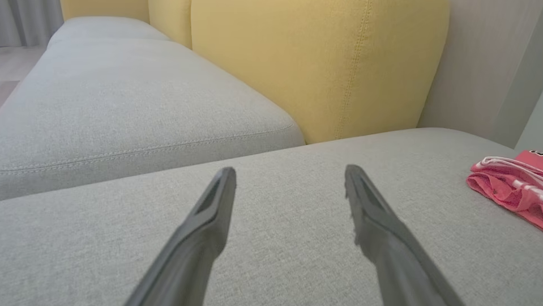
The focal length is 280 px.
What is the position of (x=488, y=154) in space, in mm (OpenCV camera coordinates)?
(358, 3, 427)

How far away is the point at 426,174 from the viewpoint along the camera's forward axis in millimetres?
339

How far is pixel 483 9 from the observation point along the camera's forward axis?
0.564 m

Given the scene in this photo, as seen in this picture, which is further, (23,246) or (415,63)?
(415,63)

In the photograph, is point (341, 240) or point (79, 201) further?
point (79, 201)

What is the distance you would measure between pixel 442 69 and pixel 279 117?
0.435 meters

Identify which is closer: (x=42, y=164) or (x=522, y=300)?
(x=522, y=300)

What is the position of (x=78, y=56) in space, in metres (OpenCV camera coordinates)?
(-0.567, -0.283, 0.826)

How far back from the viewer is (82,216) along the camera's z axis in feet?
0.792

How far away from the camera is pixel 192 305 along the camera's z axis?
0.225 feet

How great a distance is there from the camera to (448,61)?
0.642m

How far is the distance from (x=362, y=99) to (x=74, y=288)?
53.9cm

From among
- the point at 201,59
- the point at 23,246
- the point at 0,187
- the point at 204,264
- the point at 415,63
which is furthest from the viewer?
the point at 201,59

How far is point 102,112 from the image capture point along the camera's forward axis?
489mm

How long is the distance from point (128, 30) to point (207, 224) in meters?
1.837

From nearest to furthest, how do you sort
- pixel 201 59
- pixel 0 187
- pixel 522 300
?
pixel 522 300
pixel 0 187
pixel 201 59

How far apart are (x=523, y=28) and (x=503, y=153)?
0.935 ft

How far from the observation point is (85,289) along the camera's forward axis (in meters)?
0.177

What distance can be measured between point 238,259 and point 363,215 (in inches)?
5.74

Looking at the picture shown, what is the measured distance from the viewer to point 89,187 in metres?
0.289

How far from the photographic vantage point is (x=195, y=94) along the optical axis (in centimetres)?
60.0

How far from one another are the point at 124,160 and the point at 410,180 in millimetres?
403

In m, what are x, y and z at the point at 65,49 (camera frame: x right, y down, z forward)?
(-0.696, -0.353, 0.951)
